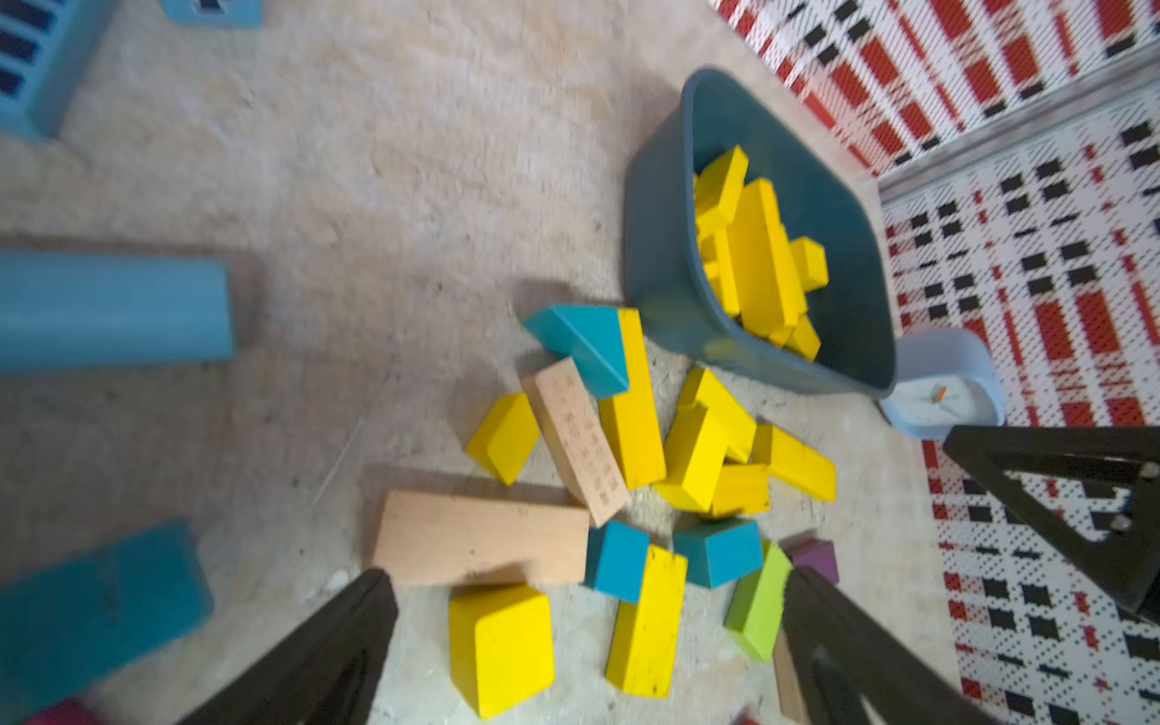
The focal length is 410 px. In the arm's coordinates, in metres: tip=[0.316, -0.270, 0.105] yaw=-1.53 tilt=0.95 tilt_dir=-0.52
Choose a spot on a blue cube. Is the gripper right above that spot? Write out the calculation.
Blue cube: at (618, 545)
Where the gripper would land: (464, 550)
Gap right in the picture: about 0.076 m
Gap up in the picture: about -0.003 m
Picture right, in the arm's axes = (cos(yaw), sin(yaw)) = (cos(-1.53), sin(-1.53)) = (0.041, -0.999)
Picture up, in the arm's axes = (-sin(yaw), cos(yaw)) = (0.999, 0.041)
Move = gap right * picture right + gap up * picture up = 0.076 * (0.041, -0.999) + (-0.003) * (0.999, 0.041) = (0.000, -0.076) m
New position = tip + move = (0.316, -0.270) + (0.000, -0.076) = (0.316, -0.346) m
Length of the move = sqrt(0.000^2 + (-0.076)^2) = 0.076 m
Lined up (within 0.02 m)? 0.076 >= 0.02, so no
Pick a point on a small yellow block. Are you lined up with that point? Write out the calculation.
Small yellow block: at (505, 439)
Where the gripper would land: (464, 550)
Gap right in the picture: about 0.012 m
Gap up in the picture: about 0.040 m
Picture right, in the arm's axes = (cos(yaw), sin(yaw)) = (cos(-1.53), sin(-1.53)) = (0.041, -0.999)
Picture up, in the arm's axes = (-sin(yaw), cos(yaw)) = (0.999, 0.041)
Move = gap right * picture right + gap up * picture up = 0.012 * (0.041, -0.999) + 0.040 * (0.999, 0.041) = (0.040, -0.010) m
New position = tip + move = (0.316, -0.270) + (0.040, -0.010) = (0.356, -0.280) m
Length of the move = sqrt(0.040^2 + (-0.010)^2) = 0.041 m
Lined up (within 0.02 m)? 0.041 >= 0.02, so no
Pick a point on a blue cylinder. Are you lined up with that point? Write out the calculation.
Blue cylinder: at (110, 303)
Where the gripper would land: (464, 550)
Gap right in the picture: about -0.103 m
Gap up in the picture: about 0.064 m
Picture right, in the arm's axes = (cos(yaw), sin(yaw)) = (cos(-1.53), sin(-1.53)) = (0.041, -0.999)
Picture up, in the arm's axes = (-sin(yaw), cos(yaw)) = (0.999, 0.041)
Move = gap right * picture right + gap up * picture up = -0.103 * (0.041, -0.999) + 0.064 * (0.999, 0.041) = (0.060, 0.106) m
New position = tip + move = (0.316, -0.270) + (0.060, 0.106) = (0.376, -0.164) m
Length of the move = sqrt(0.060^2 + 0.106^2) = 0.122 m
Lined up (within 0.02 m)? 0.122 >= 0.02, so no
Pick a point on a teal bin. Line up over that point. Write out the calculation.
Teal bin: at (719, 119)
Where the gripper would land: (464, 550)
Gap right in the picture: about 0.137 m
Gap up in the picture: about 0.241 m
Picture right, in the arm's axes = (cos(yaw), sin(yaw)) = (cos(-1.53), sin(-1.53)) = (0.041, -0.999)
Picture up, in the arm's axes = (-sin(yaw), cos(yaw)) = (0.999, 0.041)
Move = gap right * picture right + gap up * picture up = 0.137 * (0.041, -0.999) + 0.241 * (0.999, 0.041) = (0.246, -0.127) m
New position = tip + move = (0.316, -0.270) + (0.246, -0.127) = (0.562, -0.397) m
Length of the move = sqrt(0.246^2 + (-0.127)^2) = 0.277 m
Lined up already (within 0.02 m)? 0.277 >= 0.02, so no
